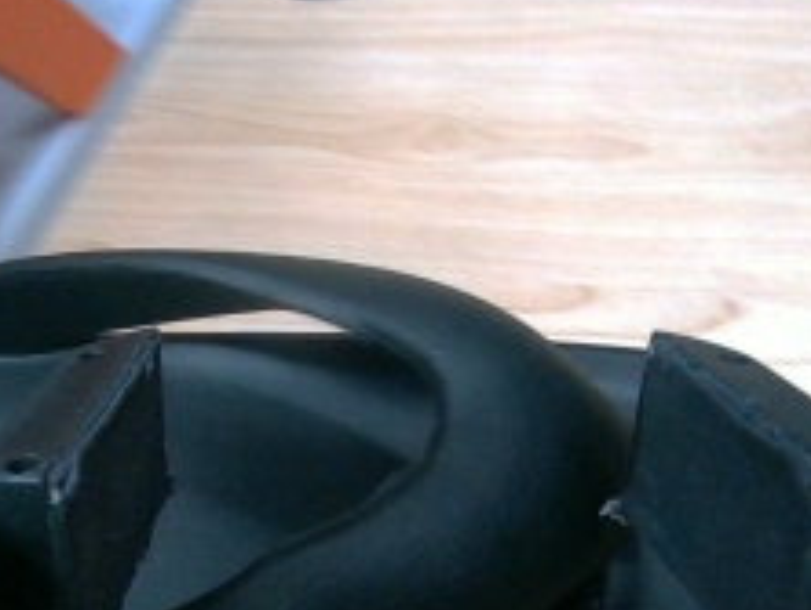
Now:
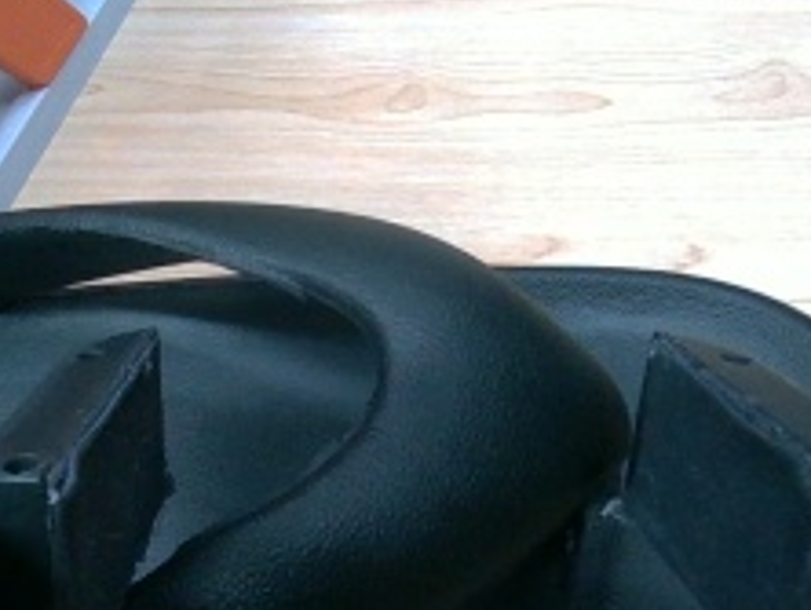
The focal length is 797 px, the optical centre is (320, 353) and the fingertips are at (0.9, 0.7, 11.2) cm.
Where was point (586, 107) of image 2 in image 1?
[621, 154]
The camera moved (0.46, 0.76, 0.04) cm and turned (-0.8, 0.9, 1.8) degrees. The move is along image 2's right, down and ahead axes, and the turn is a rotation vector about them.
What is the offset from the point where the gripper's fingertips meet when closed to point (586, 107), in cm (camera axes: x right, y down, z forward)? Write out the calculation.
Match in image 1: (621, 154)
Lens distortion: small
Corrected for the turn = (621, 154) rotated by (0.8, -0.9, -1.8) degrees = (601, 134)
Parallax in y = 134 - 107 = 27 px
Pixels from centre = 134 - 353 = -219 px
Depth = (focal length * move down - pixels from centre * move ahead) / parallax = (797 * 0.76 - (-219) * 0.04) / 27 = (605.72 - (-8.76)) / 27 = 614.48 / 27 = 22.8 cm
Right of the camera = (x - centre x) * depth / focal length = (586 - 320) * 22.8 / 797 = 7.6 cm
Down from the camera = (y - centre y) * depth / focal length = (107 - 353) * 22.8 / 797 = -7.0 cm
From the fingertips = (right, down, depth) - fingertips = (7.6, -7.0, 22.8) - (0.9, 0.7, 11.2) = (6.7, -7.7, 11.6) cm
Between the fingers? no
